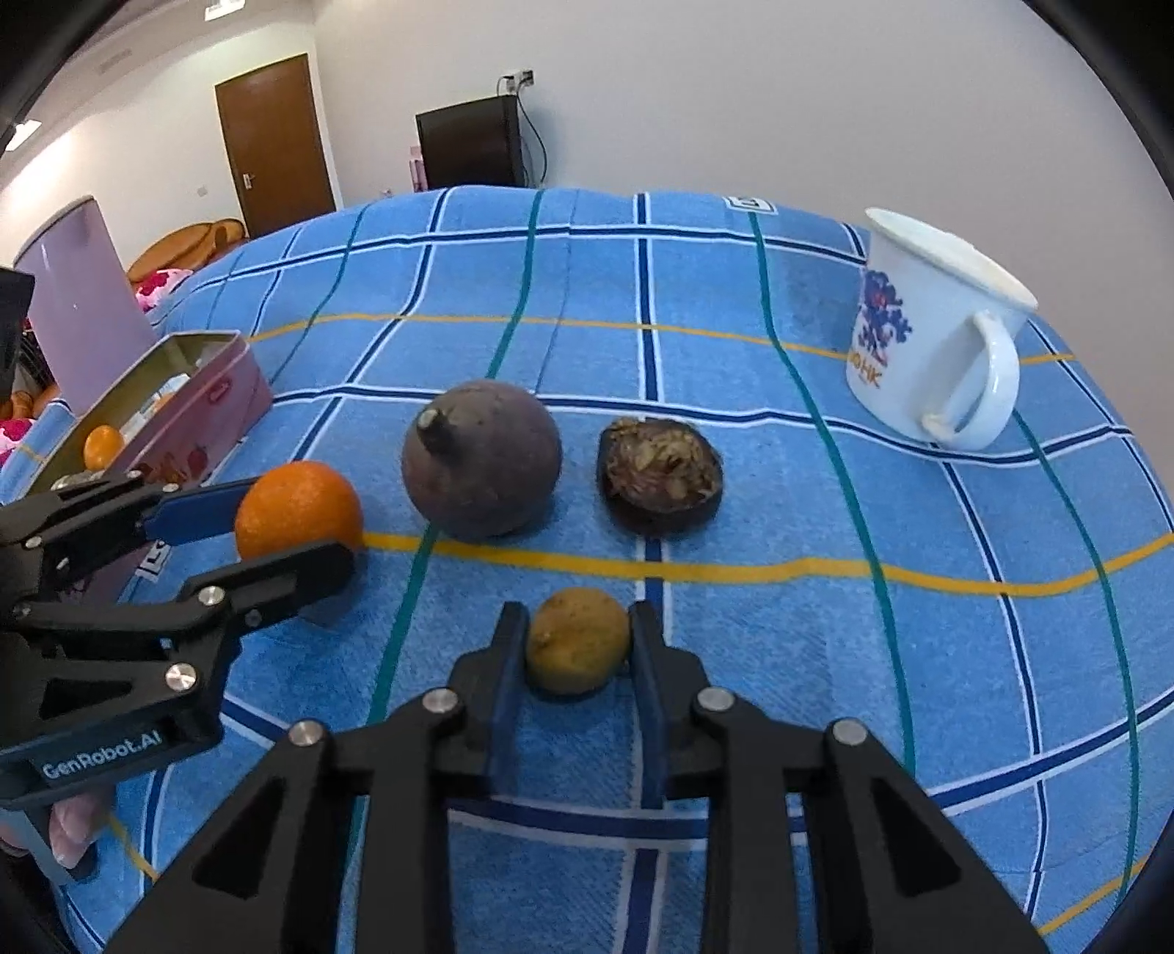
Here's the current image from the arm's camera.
1. narrower than 70 millimeters, the dark purple fruit located at (483, 452)? Yes or no?
Yes.
